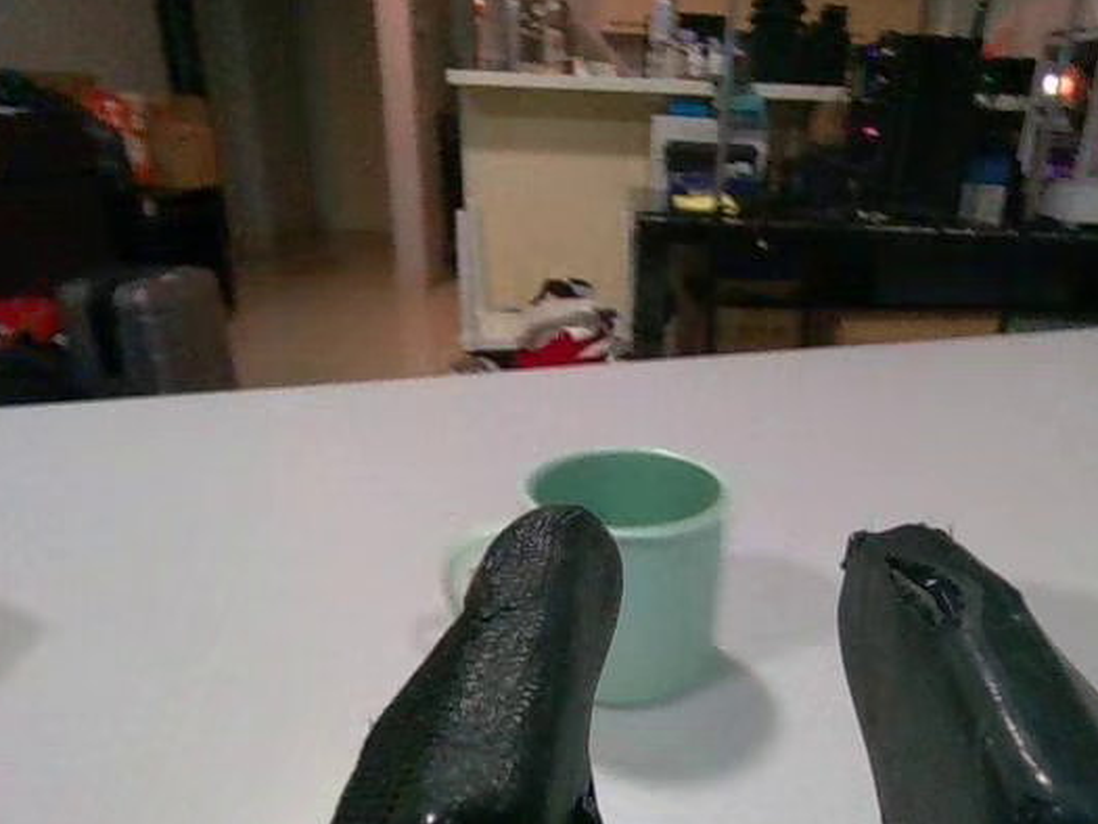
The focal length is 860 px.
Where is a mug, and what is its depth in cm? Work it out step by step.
Location: (657, 500)
Endpoints: (611, 450), (692, 685)
Size in pixels = √((692 − 611)² + (685 − 450)²) = 249 px
Actual size ≈ 10.2 cm
Distance = focal length × actual size / size in pixels = 860 × 10.2 / 249 = 35.2 cm
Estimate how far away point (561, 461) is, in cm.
35.4
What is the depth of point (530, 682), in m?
0.07
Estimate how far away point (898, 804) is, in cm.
8.1
